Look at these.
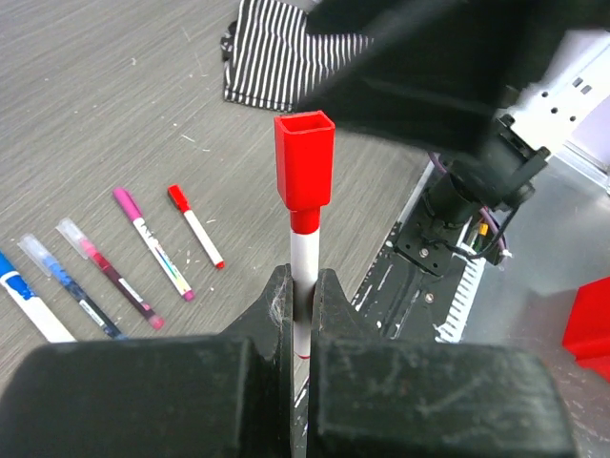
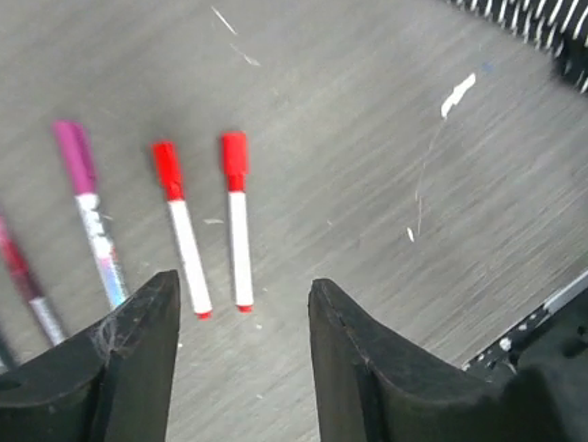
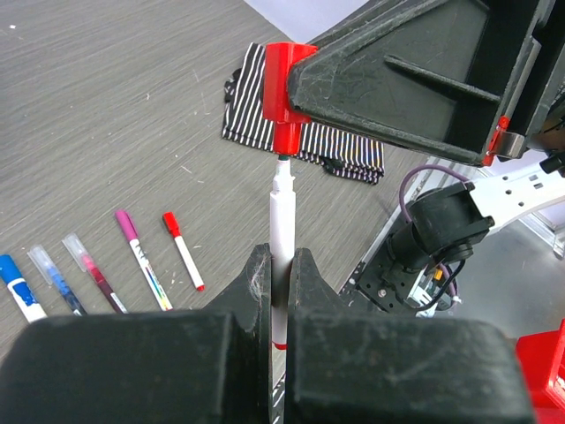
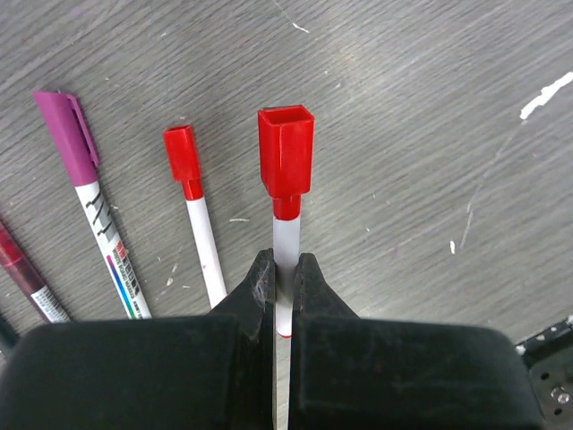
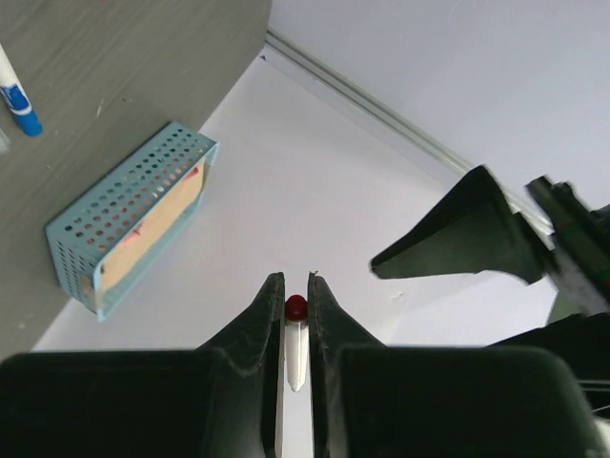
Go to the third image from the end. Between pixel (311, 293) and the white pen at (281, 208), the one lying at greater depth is the white pen at (281, 208).
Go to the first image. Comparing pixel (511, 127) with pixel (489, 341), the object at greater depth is pixel (489, 341).
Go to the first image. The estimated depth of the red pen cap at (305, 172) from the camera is 9.5 centimeters.
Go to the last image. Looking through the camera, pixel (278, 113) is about 86.0 centimeters away.
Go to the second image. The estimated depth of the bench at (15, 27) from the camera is 27.2 centimeters.
